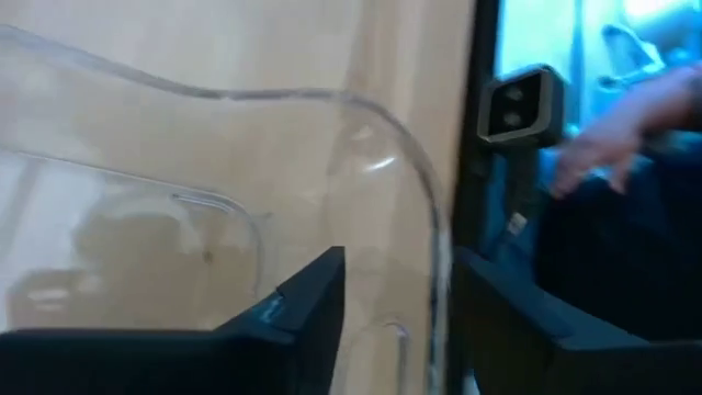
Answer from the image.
In this picture, how far from the camera is the spot at pixel (109, 114)?
~5.5 in
Between the spot at pixel (68, 126) and the spot at pixel (109, 114), what's the distance?
~0.6 in
How far away from the viewer does the spot at pixel (511, 297) sit?
~2.8 in
At what distance from the camera does the spot at pixel (106, 278) appear?
~5.3 in
